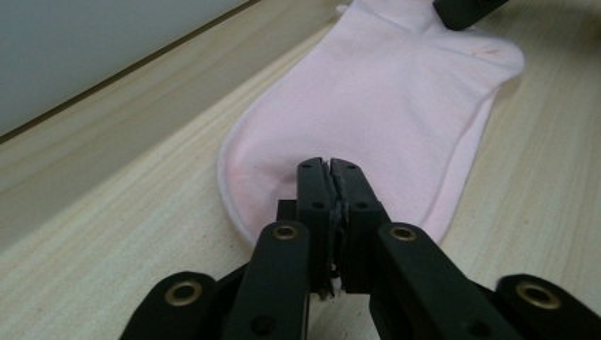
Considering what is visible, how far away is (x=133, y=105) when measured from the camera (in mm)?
135

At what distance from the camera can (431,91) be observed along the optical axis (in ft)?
0.476

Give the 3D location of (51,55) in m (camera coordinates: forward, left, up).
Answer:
(0.111, 0.091, 0.042)

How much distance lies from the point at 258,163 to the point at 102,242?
0.059 metres

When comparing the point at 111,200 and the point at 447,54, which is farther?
the point at 447,54

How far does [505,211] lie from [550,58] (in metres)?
0.127

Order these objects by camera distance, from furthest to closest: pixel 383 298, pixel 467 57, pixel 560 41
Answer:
pixel 560 41
pixel 467 57
pixel 383 298

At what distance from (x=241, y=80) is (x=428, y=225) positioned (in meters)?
0.106

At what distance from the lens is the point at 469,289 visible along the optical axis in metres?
0.047

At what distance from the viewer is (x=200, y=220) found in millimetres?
111

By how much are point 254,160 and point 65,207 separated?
0.226ft

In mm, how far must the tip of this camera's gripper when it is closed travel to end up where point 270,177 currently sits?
22

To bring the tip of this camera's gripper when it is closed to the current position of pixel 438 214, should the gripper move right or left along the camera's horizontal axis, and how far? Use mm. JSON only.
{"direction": "right", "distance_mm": 43}

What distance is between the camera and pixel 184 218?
0.111 meters

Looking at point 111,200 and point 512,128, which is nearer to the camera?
point 111,200

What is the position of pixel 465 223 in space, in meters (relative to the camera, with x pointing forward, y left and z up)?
(0.121, -0.065, -0.021)

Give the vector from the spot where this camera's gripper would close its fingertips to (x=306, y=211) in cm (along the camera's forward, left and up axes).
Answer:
(-4.6, 0.8, -0.2)

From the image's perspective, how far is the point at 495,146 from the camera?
0.144 metres

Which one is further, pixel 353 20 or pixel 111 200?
pixel 353 20

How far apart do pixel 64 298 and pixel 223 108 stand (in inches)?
3.53

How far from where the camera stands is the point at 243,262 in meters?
0.104

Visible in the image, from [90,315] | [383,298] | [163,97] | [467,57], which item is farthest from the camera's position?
[467,57]

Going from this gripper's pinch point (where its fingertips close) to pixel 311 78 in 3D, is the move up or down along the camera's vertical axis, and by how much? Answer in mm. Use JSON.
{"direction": "up", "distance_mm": 49}

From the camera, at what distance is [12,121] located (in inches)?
4.55

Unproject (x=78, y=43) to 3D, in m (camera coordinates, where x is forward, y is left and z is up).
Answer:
(0.116, 0.084, 0.048)

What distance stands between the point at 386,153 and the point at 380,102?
0.090ft

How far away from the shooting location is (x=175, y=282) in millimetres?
54
